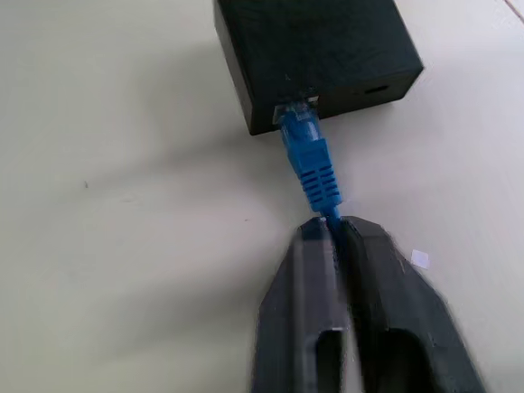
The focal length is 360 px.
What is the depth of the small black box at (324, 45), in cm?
10.6
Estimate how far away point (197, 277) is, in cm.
10.0
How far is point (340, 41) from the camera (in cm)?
9.9
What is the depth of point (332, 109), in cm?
10.9
